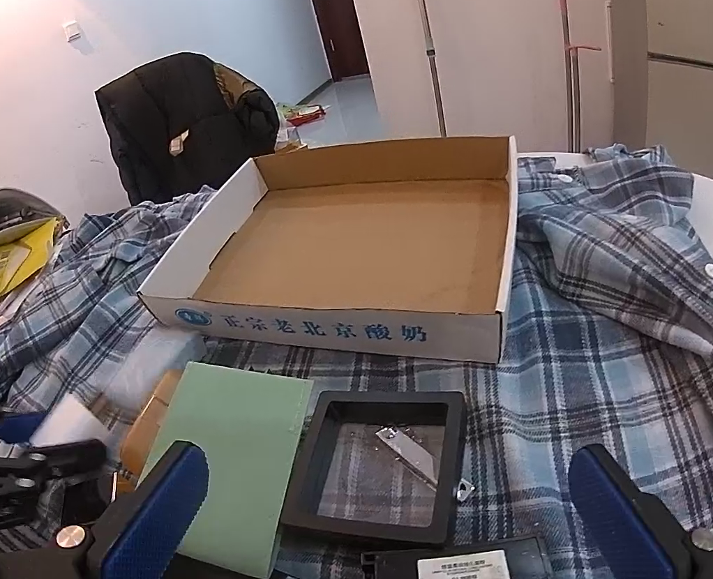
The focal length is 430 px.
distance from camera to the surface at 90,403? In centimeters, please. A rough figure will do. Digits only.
26
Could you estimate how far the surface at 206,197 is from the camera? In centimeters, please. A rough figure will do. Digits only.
45
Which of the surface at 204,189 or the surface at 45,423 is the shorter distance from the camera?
surface at 45,423
